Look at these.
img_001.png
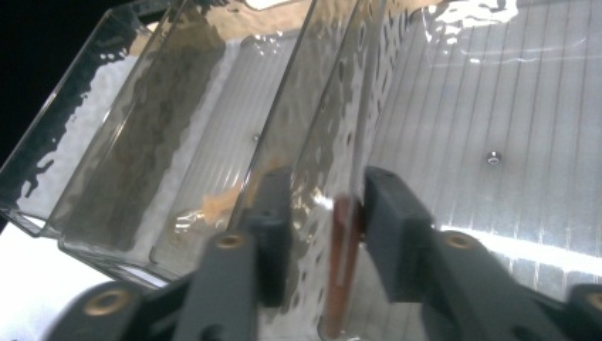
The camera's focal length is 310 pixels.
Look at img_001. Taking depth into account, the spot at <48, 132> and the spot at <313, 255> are 0.360 m apart.
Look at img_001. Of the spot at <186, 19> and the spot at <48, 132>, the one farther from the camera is the spot at <48, 132>.
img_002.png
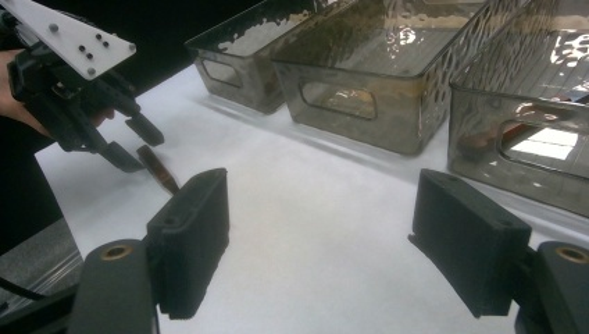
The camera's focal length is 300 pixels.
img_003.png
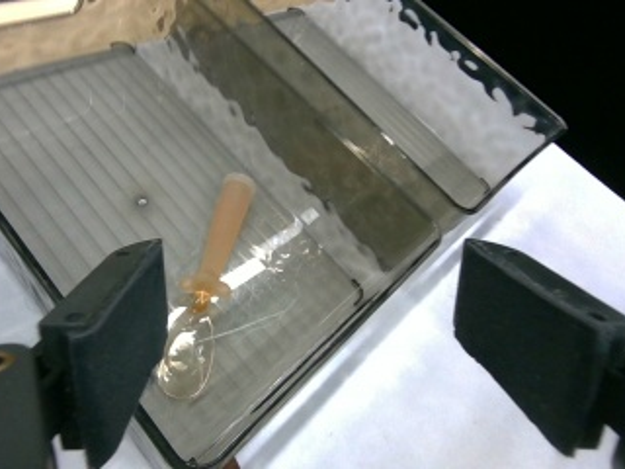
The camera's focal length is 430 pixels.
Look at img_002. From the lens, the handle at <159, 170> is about 0.337 m away.
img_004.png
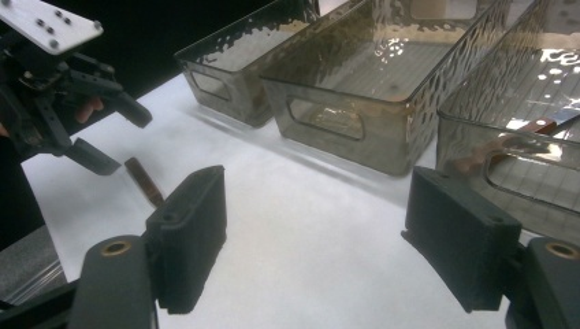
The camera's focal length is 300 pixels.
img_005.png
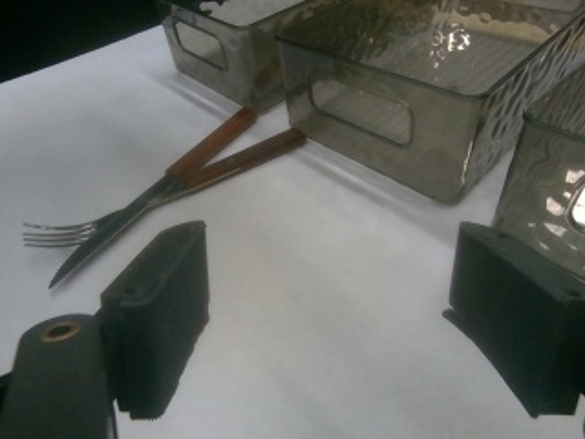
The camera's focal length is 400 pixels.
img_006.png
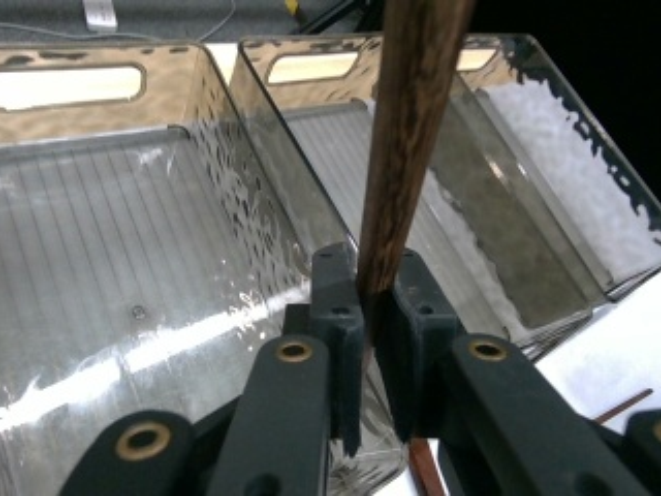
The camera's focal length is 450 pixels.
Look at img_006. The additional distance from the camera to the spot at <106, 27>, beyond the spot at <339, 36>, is 0.849 m.
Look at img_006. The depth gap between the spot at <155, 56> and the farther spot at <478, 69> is 0.219 m.
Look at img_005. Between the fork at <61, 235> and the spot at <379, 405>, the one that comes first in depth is the spot at <379, 405>.
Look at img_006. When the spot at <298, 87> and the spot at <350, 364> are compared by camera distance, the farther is the spot at <298, 87>.
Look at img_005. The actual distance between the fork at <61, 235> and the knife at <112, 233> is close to 0.039 m.
